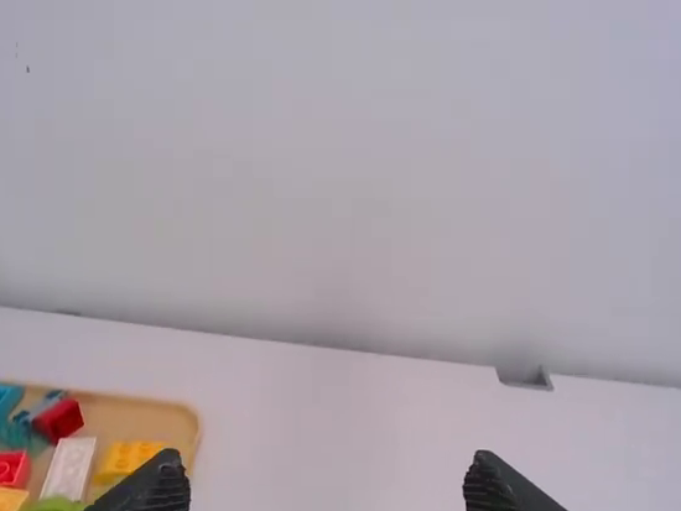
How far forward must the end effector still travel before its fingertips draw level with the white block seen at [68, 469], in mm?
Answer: 235 mm
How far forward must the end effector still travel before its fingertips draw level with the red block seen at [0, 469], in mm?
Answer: 226 mm
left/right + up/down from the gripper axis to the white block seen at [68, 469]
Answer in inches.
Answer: 8.6 in left and 9.3 in down
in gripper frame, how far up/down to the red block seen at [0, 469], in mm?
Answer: 228 mm down
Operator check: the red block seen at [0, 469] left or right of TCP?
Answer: left
